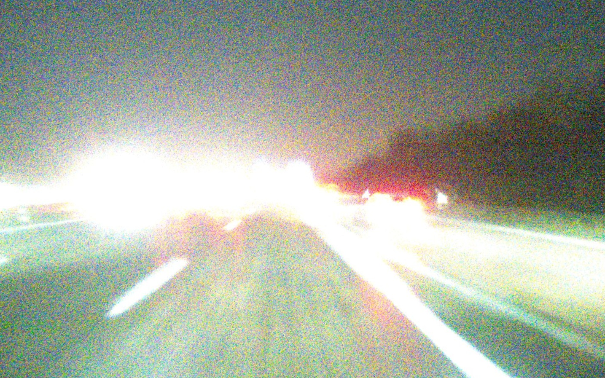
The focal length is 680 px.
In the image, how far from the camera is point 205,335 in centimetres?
700

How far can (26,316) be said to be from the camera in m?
7.85

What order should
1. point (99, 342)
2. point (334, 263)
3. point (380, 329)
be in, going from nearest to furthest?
point (99, 342) → point (380, 329) → point (334, 263)

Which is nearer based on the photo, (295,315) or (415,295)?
(295,315)

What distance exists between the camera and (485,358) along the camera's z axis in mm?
6076

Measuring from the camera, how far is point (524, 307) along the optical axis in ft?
28.4

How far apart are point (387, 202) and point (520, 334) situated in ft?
55.5

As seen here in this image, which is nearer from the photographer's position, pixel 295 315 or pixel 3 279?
pixel 295 315

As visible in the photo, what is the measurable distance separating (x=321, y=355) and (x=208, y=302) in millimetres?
3097

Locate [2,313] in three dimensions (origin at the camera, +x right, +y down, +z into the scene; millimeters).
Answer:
(-3579, 1415, 8104)

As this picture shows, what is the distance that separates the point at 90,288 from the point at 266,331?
163 inches

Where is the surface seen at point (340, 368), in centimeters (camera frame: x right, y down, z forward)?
(32, 145, 575)

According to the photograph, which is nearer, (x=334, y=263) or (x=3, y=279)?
(x=3, y=279)

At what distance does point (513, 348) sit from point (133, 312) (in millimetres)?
4378

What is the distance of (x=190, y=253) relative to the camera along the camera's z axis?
1469 centimetres

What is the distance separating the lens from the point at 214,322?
7639mm

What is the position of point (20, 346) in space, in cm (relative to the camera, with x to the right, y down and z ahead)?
(-266, 141, 640)

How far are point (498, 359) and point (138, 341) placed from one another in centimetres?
339

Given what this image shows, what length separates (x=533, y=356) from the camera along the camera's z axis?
6.29 meters

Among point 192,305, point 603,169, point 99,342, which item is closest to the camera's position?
point 99,342

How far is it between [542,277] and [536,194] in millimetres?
40707

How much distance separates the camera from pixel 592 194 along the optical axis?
128ft

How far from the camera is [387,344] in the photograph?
6.62 meters
